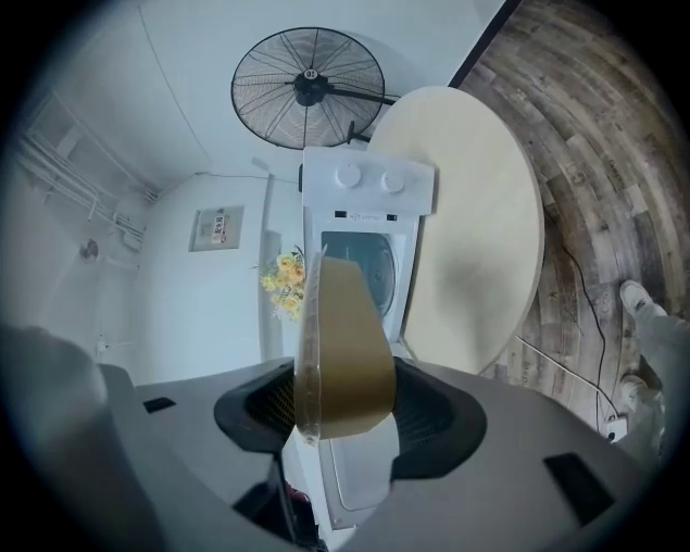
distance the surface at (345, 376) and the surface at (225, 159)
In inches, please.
That's roughly 82.4 in.

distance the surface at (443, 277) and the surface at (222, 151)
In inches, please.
That's roughly 80.3 in.

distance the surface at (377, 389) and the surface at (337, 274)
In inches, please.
That's roughly 3.3 in.

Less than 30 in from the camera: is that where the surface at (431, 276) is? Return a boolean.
True

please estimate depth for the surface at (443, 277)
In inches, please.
Somewhere near 11.3 in.

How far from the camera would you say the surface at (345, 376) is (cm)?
Its depth is about 6.9 cm.

